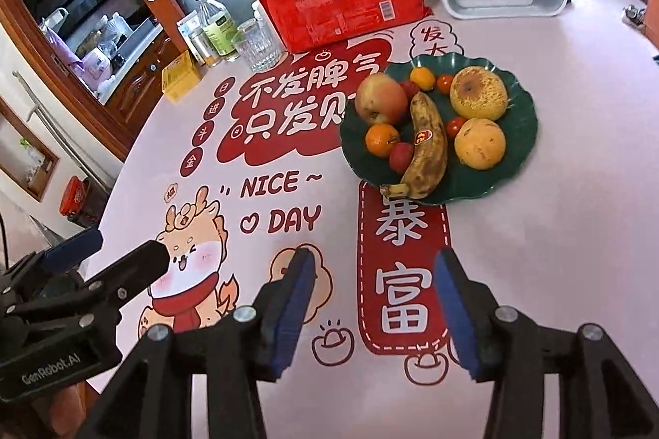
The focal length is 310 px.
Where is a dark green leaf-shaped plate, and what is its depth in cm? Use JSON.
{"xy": [522, 132], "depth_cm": 31.0}
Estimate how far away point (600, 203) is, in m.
0.265
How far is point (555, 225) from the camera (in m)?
0.270
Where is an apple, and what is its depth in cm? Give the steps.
Pixel: (381, 100)
Opposite edges: (355, 97), (407, 98)
Size in the image = sqrt((407 - 355)^2 + (98 - 97)^2) = 52 px
Actual size ≈ 6.2 cm
Distance from the camera = focal length * actual size / size in the image = 310 * 6.2 / 52 = 37.0 cm
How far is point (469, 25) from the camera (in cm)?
48.9
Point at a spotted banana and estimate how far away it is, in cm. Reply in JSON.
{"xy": [426, 146], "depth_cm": 30.9}
